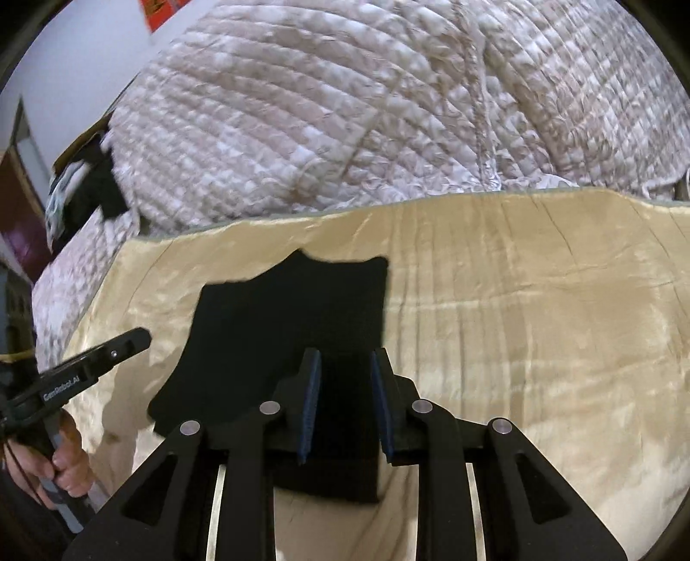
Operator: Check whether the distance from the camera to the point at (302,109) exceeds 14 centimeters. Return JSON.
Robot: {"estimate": true}
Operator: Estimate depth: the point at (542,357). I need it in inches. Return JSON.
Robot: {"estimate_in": 5.7}
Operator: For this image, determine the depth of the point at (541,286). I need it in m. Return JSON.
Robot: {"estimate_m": 0.182}
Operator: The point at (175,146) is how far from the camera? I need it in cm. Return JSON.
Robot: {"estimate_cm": 41.5}
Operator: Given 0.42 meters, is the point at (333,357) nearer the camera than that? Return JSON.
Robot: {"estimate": true}
